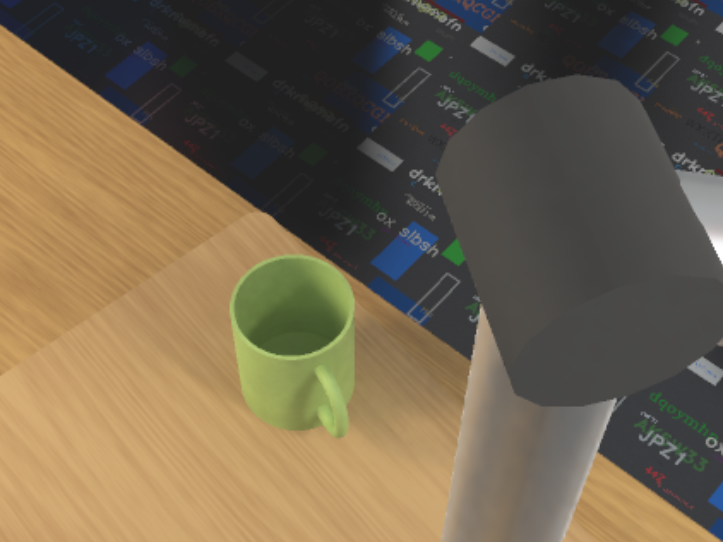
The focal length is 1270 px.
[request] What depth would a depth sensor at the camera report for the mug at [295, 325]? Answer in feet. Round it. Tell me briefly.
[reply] Looks like 3 ft.
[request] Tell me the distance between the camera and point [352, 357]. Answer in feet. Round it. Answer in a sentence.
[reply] That's 3 ft.
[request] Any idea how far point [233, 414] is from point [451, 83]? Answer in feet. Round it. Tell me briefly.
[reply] About 5 ft, straight-line.
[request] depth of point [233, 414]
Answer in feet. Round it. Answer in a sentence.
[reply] Its depth is about 3 ft.
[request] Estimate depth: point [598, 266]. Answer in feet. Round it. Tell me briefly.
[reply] Roughly 1 ft from the viewpoint.
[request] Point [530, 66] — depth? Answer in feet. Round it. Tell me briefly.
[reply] Roughly 8 ft.
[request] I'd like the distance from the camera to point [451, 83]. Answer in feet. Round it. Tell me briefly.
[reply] Depth: 8 ft.
